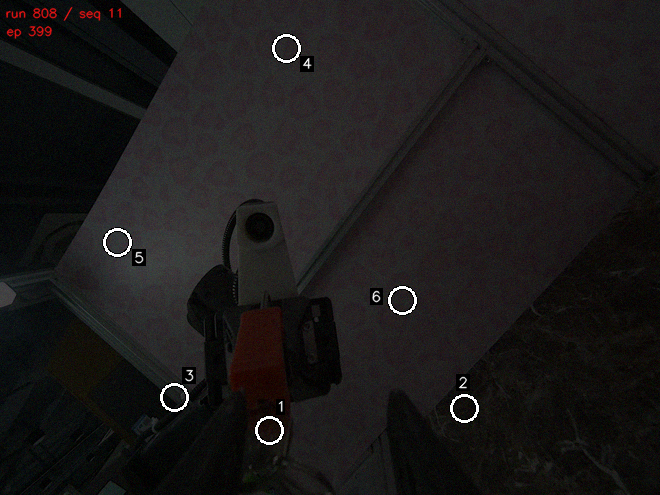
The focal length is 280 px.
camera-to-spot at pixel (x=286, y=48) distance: 24.6 inches.
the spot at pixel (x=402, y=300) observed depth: 26.4 inches.
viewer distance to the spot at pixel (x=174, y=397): 27.1 inches.
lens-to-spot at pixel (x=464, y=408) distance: 21.5 inches.
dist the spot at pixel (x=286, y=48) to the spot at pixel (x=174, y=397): 33.0 inches.
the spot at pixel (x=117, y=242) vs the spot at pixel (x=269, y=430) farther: The spot at pixel (x=117, y=242).
